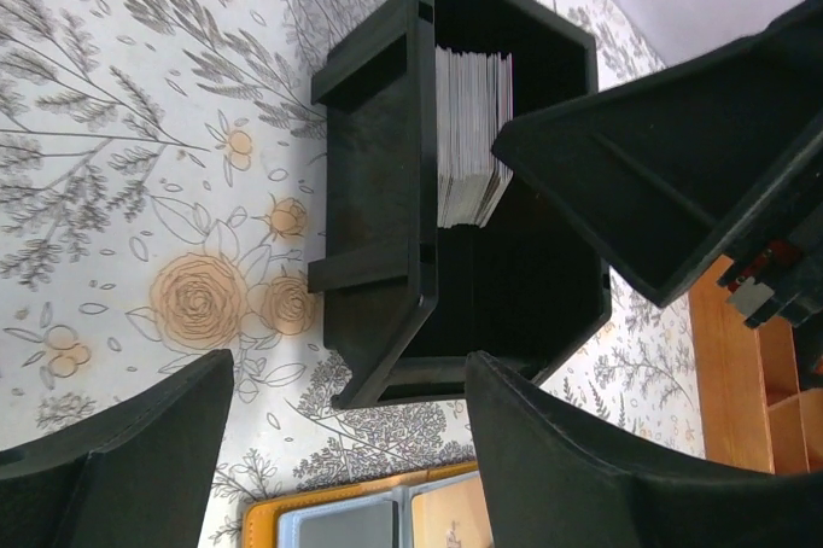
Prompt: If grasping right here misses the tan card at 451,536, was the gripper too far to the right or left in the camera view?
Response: left

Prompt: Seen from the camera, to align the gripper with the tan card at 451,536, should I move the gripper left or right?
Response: right

